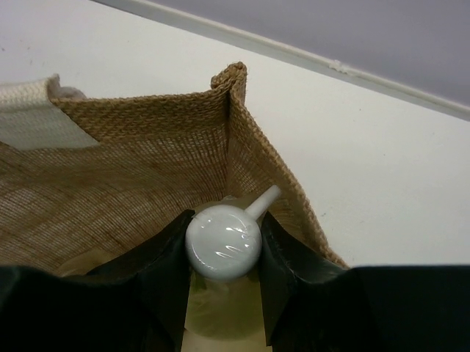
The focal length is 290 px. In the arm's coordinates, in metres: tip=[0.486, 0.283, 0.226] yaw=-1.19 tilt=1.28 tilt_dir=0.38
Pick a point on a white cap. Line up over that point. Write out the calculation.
White cap: pixel (224, 234)
Where the gripper would land: (226, 215)
Error right in the image ≈ 0.001 m
Error up in the image ≈ -0.017 m
Image right, in the arm's axes = (cos(yaw), sin(yaw)) = (cos(-1.19), sin(-1.19)) = (0.372, -0.928)
Image up, in the arm's axes = (-sin(yaw), cos(yaw)) = (0.928, 0.372)
Move = error right × image right + error up × image up = 0.001 × (0.372, -0.928) + (-0.017) × (0.928, 0.372) = (-0.015, -0.007) m
Goal = tip + move = (0.486, 0.283) + (-0.015, -0.007) = (0.471, 0.276) m
Distance to move = √((-0.015)² + (-0.007)²) = 0.017 m
Lined up already (within 0.02 m)? 0.017 < 0.02, so yes
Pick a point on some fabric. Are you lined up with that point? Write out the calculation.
Fabric: pixel (59, 214)
Where the gripper would land: (226, 215)
Error right in the image ≈ -0.123 m
Error up in the image ≈ 0.017 m
Image right, in the arm's axes = (cos(yaw), sin(yaw)) = (cos(-1.19), sin(-1.19)) = (0.372, -0.928)
Image up, in the arm's axes = (-sin(yaw), cos(yaw)) = (0.928, 0.372)
Move = error right × image right + error up × image up = -0.123 × (0.372, -0.928) + 0.017 × (0.928, 0.372) = (-0.030, 0.120) m
Goal = tip + move = (0.486, 0.283) + (-0.030, 0.120) = (0.456, 0.403) m
Distance to move = √((-0.030)² + 0.120²) = 0.124 m
Lined up (within 0.02 m)? 0.124 ≥ 0.02, so no
